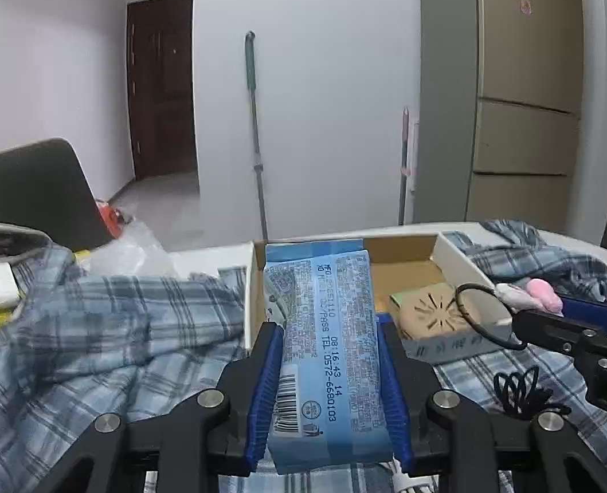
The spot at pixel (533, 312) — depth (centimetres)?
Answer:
15.4 cm.
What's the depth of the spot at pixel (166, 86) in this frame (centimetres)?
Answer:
350.8 cm.
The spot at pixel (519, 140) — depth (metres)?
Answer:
0.998 m.
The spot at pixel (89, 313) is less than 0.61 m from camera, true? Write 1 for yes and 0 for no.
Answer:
1
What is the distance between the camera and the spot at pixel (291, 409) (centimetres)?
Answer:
10.0 cm.
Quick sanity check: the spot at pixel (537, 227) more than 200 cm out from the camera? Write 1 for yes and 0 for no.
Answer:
0
